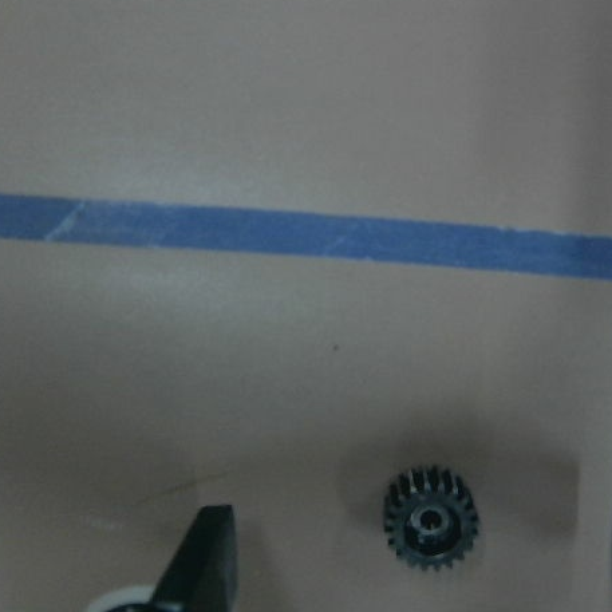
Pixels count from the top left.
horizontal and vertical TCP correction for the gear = 0.1cm to the right / 0.9cm up.
